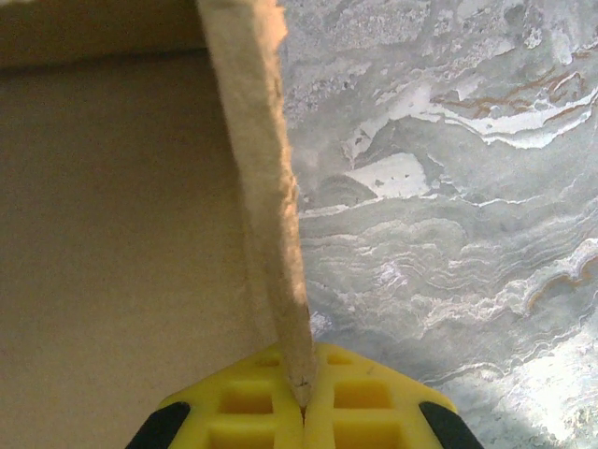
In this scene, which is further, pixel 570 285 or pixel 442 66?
pixel 570 285

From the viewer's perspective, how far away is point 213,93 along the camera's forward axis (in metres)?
0.132

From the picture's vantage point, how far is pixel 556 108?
167 mm

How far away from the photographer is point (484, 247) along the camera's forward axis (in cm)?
17.2

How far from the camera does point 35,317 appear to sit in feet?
0.437

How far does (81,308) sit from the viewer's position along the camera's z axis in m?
0.134

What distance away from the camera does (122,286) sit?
135 millimetres

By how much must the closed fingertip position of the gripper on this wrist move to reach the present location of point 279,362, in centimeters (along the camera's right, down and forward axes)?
(-0.6, -0.5, -1.2)

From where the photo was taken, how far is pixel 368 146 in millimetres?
154

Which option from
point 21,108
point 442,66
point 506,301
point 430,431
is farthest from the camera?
point 506,301

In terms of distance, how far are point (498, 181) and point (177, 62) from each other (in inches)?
5.75

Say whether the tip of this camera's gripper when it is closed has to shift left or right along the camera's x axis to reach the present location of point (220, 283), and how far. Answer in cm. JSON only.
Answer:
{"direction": "left", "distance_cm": 3.1}

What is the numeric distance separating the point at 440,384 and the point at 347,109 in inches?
5.46

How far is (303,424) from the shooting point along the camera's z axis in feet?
0.199

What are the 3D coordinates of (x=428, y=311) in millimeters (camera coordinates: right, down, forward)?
(60, 40, 171)

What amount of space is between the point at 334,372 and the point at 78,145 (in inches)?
4.57

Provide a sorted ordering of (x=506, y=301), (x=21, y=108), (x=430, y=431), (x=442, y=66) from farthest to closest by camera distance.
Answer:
(x=506, y=301), (x=442, y=66), (x=21, y=108), (x=430, y=431)

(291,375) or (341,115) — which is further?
(341,115)

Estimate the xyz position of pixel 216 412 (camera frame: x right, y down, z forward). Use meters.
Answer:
(-0.015, 0.032, 0.063)

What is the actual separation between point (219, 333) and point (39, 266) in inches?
2.73

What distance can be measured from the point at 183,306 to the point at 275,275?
0.289ft

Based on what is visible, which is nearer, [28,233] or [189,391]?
[189,391]

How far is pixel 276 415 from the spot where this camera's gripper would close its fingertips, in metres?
0.033

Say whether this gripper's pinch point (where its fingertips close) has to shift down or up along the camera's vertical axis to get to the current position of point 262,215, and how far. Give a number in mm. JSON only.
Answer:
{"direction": "up", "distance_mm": 37}

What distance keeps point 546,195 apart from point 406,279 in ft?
0.262

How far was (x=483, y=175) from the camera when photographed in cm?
16.6

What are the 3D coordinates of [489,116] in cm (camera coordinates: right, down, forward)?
(8.4, -4.8, 16.2)
